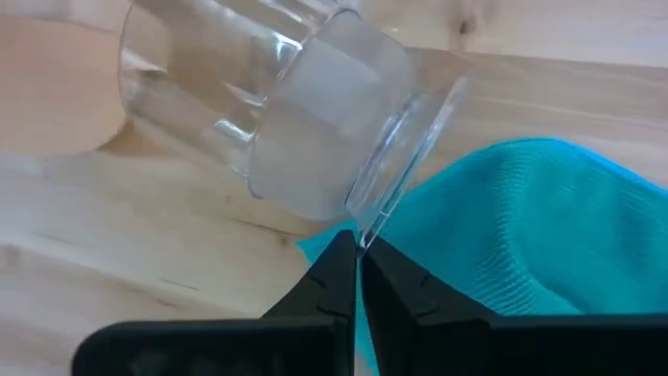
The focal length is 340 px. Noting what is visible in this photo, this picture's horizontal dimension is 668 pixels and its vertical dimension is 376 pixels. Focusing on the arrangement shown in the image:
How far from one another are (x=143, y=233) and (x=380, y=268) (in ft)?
0.489

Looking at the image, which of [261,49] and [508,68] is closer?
[508,68]

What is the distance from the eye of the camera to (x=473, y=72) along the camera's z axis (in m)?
0.136

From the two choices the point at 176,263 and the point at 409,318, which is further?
the point at 176,263

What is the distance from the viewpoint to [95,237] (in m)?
0.189

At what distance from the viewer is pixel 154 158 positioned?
17.5 cm

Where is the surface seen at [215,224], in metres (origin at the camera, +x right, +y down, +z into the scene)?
(-0.058, 0.019, 0.170)

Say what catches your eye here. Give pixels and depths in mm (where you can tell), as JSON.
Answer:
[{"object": "clear glass cup", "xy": [282, 115]}, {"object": "teal cloth", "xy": [522, 230], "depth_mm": 131}]

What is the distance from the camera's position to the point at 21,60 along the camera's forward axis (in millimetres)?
191

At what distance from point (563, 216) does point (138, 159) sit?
198 millimetres

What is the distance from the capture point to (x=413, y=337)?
0.064 meters

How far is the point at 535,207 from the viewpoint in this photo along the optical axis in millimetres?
130

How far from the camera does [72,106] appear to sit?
0.185 m

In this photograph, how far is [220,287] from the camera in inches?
6.76

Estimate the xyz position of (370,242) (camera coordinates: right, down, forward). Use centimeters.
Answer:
(1.1, 1.6, 9.6)

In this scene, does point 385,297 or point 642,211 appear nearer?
point 385,297

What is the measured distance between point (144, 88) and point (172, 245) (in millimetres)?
82

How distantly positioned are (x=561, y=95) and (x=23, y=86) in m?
0.272
